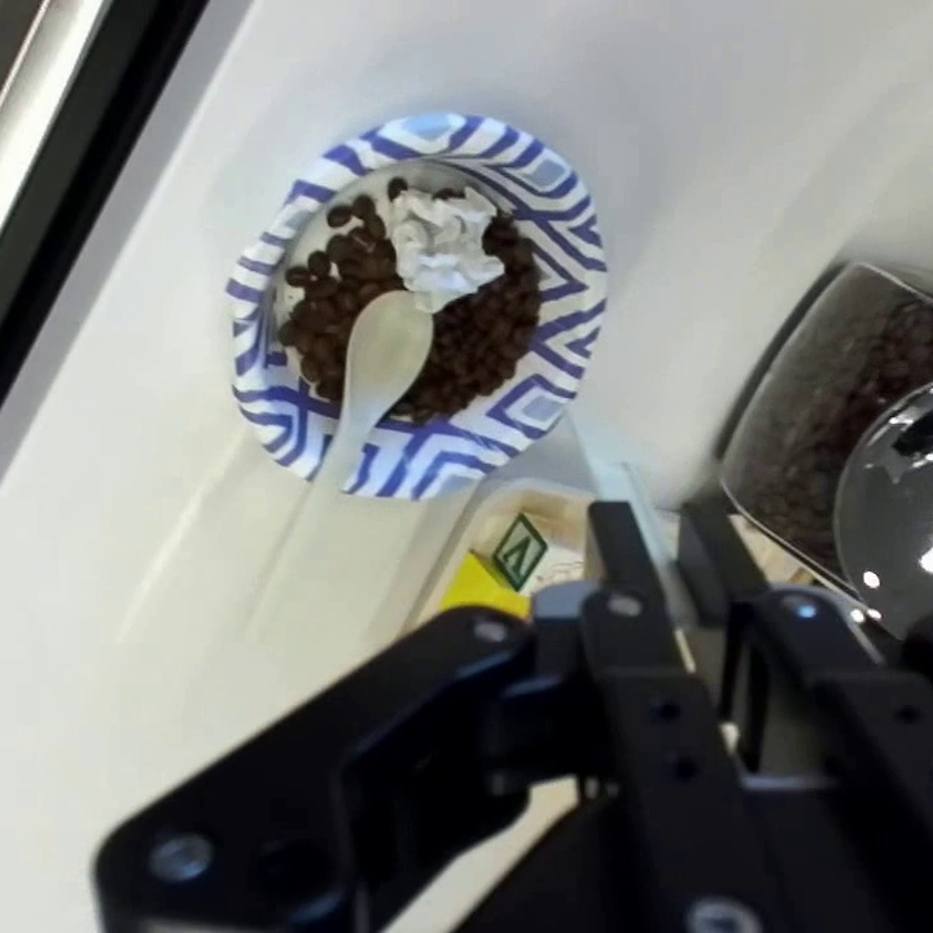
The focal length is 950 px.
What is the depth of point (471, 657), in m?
0.114
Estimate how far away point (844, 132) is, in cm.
44.2
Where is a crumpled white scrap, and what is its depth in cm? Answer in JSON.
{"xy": [446, 248], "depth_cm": 34.9}
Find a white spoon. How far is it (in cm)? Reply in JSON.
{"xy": [388, 347], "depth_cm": 36.8}
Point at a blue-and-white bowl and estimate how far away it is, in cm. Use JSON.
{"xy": [570, 280], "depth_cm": 37.7}
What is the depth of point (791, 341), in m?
0.477
